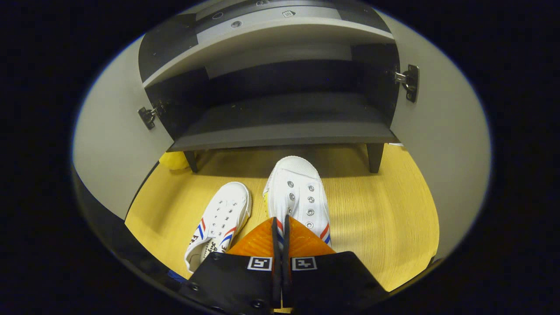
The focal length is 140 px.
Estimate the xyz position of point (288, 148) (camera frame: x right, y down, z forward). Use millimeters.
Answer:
(19, -34, 358)

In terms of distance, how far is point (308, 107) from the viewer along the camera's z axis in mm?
273

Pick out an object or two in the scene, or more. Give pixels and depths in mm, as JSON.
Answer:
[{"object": "open cabinet", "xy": [284, 127], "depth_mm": 224}]

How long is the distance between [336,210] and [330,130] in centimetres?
15.6

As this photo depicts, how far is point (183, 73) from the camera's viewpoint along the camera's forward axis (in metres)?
0.240

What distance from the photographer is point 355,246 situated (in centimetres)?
16.3

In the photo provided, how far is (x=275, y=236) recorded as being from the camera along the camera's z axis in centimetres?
9.6

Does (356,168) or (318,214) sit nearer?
(318,214)

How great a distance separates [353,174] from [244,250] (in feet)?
0.876

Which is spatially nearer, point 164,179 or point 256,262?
point 256,262

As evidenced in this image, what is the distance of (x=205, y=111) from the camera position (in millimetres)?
373

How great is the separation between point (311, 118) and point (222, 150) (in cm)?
29.4

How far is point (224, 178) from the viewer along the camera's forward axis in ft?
1.037

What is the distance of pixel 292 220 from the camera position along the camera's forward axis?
121mm

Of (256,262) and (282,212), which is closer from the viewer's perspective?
(256,262)

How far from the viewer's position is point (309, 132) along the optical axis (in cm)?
20.2

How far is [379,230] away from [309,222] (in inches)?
6.37

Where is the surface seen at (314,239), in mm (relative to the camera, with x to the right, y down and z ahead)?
(26, 70, 91)
